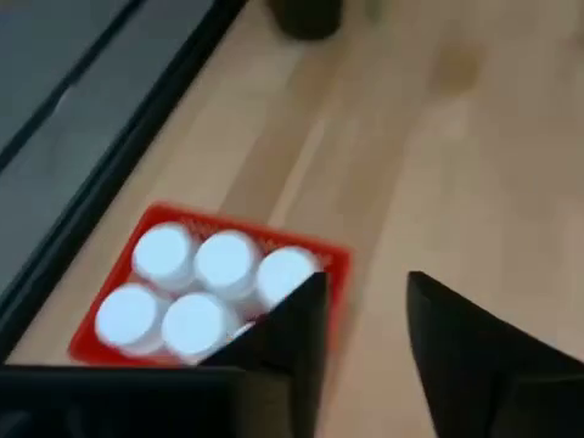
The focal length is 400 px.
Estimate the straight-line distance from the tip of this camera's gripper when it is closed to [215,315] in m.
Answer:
0.133

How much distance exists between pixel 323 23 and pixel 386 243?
9.98 inches

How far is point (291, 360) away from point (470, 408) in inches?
1.38

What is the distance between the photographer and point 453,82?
380 millimetres

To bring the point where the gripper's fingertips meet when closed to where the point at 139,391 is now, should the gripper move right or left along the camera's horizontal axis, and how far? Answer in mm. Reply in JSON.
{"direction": "left", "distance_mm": 34}

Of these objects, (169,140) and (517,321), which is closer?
(517,321)

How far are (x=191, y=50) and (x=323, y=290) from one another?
1.309 feet

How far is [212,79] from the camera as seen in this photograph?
0.423 m

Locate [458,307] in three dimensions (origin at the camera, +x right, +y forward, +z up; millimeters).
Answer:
(35, 79, -18)

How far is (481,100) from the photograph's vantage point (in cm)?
36.4

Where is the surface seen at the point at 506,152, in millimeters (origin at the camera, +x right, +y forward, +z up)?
(190, 333, 59)

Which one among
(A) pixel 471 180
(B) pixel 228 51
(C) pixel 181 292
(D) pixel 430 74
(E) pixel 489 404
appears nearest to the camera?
(E) pixel 489 404

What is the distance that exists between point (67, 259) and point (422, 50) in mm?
390

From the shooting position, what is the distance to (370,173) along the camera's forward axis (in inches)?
13.42

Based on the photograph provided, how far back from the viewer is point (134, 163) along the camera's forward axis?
375 mm

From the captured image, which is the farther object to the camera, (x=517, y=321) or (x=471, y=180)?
(x=471, y=180)

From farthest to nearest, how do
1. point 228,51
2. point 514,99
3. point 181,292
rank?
point 228,51 → point 514,99 → point 181,292

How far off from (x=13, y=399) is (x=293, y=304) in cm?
5.1

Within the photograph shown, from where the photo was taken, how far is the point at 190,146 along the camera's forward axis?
1.252 ft

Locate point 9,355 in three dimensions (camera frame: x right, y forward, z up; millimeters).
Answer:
(-208, 307, -101)

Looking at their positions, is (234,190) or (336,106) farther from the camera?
(336,106)

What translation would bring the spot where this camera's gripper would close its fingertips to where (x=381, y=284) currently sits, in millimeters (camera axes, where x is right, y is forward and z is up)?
(48, 184, -29)

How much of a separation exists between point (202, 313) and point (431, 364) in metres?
0.159

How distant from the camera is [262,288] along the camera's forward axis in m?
0.224

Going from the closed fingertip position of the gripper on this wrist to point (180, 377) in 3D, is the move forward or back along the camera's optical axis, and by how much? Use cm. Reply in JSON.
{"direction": "back", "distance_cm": 7.2}

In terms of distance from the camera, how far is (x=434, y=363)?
0.084 meters

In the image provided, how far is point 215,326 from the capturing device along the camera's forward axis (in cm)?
21.8
